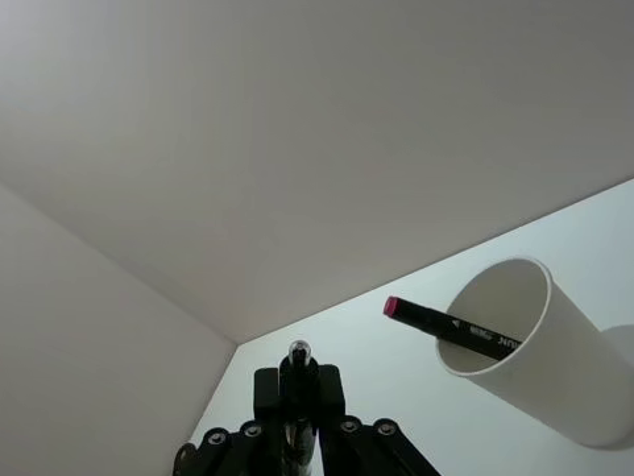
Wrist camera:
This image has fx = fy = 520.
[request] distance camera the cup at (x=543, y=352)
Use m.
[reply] roughly 0.294 meters
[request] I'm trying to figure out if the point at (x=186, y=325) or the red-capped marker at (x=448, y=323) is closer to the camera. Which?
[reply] the red-capped marker at (x=448, y=323)
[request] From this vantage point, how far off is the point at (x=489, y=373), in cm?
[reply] roughly 29.6 centimeters
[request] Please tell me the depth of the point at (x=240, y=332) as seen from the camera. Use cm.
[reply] roughly 101.6 centimeters
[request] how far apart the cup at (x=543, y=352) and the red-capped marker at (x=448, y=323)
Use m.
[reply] roughly 0.059 meters
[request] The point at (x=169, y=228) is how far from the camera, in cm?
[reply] roughly 82.4 centimeters
